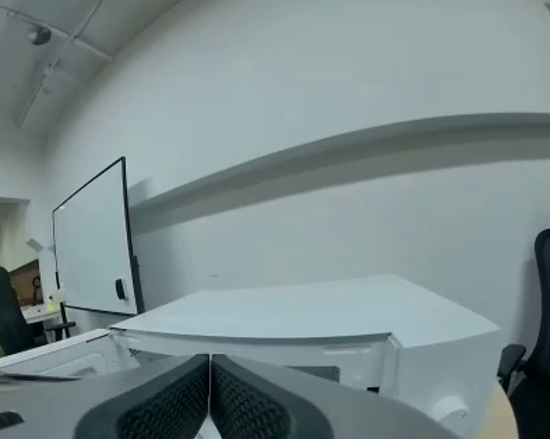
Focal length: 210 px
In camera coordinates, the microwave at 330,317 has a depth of 218 mm.
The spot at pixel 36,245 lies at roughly 1528 mm from the camera.
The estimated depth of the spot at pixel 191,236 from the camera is 1111 mm.
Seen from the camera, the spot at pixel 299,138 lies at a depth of 843 mm.
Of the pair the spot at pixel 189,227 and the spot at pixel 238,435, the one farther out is the spot at pixel 189,227.
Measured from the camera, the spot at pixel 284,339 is 177 mm away.
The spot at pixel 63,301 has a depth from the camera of 1083 mm.
